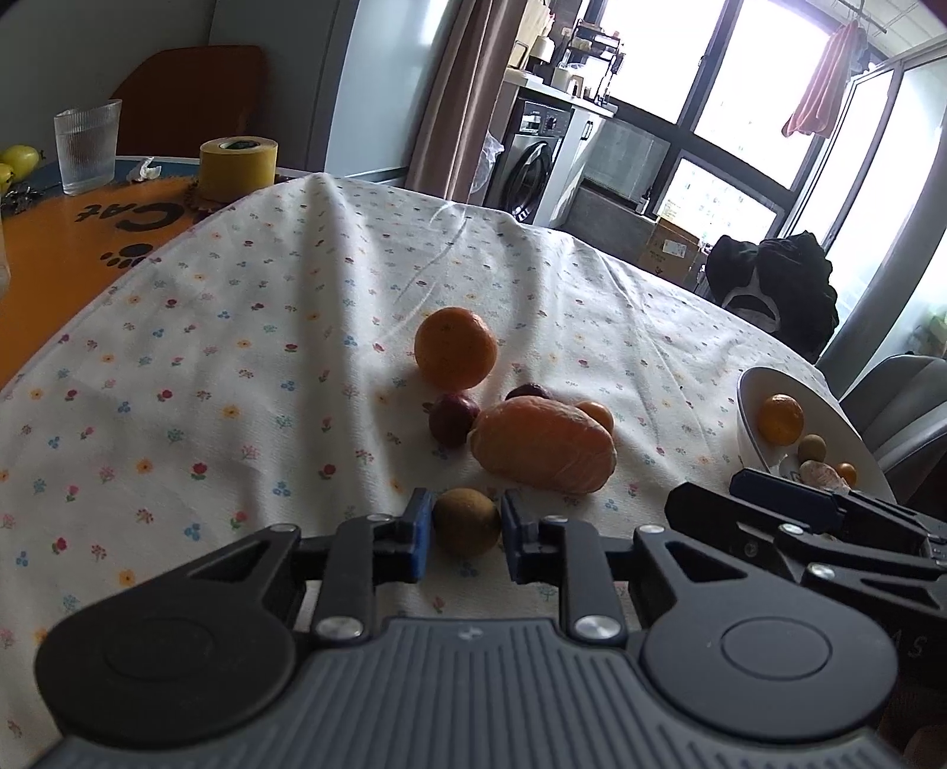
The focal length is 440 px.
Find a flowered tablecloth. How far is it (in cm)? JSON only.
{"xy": [238, 354], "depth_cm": 20.4}
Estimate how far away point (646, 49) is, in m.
1.909
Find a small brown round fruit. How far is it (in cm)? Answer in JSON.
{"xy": [467, 520], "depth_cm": 13.1}
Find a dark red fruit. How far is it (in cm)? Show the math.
Position in the image: (454, 416)
Endpoints: (438, 444), (463, 393)
Size in the image = √((463 - 438)² + (444 - 393)²) = 57 px
Physical size ≈ 2.6 cm
Distance from the camera = focal length · physical size / size in the image = 440 · 2.6 / 57 = 20.1 cm
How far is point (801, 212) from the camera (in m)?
1.798
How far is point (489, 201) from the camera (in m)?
1.578
